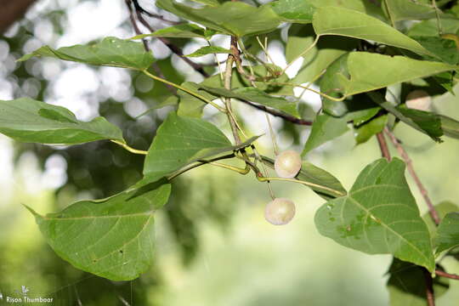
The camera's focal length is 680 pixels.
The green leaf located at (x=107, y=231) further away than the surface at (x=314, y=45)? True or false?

false

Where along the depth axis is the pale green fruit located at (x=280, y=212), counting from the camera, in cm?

around 56.1 cm

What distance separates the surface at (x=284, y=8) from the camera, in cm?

around 50.6 cm

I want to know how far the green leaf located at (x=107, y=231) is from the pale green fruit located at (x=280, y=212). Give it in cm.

around 14.2 cm

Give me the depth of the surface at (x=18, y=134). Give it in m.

around 0.500 m

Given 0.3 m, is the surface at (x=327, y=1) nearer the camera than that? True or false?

false

